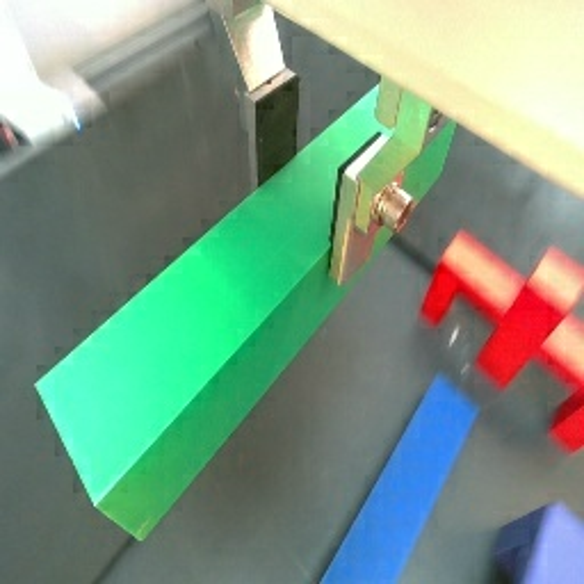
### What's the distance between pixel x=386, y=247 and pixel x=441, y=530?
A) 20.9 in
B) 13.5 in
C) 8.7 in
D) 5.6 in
C)

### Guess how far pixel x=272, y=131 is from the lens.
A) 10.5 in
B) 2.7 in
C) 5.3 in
C)

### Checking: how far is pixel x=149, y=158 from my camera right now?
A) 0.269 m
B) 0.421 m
A)

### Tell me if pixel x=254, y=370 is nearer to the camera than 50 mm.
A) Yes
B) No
B)

